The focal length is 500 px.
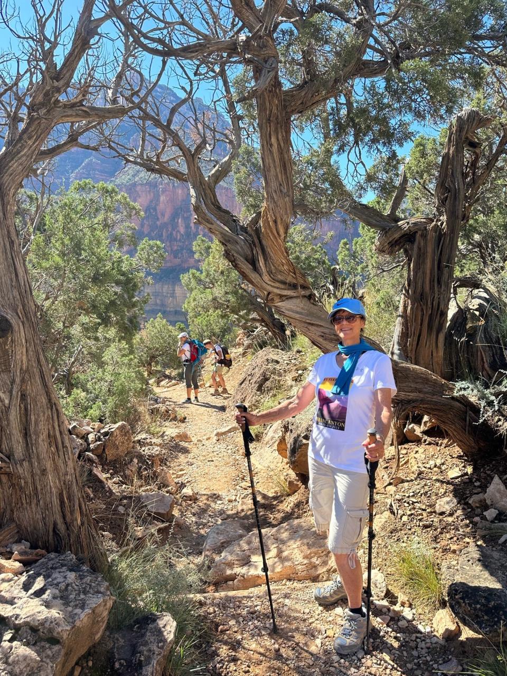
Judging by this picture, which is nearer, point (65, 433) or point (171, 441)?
point (65, 433)

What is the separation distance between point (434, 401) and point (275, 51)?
3353 mm

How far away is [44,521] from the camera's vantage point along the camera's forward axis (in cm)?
311

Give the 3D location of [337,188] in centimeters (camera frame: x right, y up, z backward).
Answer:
(113, 203, -679)

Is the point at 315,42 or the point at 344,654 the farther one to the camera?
the point at 315,42

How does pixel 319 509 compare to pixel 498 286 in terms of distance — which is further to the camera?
pixel 498 286

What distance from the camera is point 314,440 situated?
10.3 feet

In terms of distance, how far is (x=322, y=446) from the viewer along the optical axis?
3039 millimetres

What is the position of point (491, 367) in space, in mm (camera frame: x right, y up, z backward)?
(2313, -287, -4871)

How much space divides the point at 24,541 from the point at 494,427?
12.7ft

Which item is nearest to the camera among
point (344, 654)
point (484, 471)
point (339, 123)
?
point (344, 654)

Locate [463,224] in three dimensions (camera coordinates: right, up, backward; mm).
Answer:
(2447, 1320, -5840)

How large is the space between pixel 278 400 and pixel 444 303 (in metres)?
3.44

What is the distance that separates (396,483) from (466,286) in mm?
2487

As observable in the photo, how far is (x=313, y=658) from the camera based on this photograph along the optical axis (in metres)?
3.00

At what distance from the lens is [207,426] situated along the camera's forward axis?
941cm

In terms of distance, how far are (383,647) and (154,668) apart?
1426mm

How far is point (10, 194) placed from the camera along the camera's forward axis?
10.8ft

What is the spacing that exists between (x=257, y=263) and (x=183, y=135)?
2.89 m

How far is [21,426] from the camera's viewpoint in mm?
3123

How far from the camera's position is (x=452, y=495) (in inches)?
167

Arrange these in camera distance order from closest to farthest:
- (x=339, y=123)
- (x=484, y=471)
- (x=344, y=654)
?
(x=344, y=654)
(x=484, y=471)
(x=339, y=123)

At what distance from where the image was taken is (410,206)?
8.71 meters
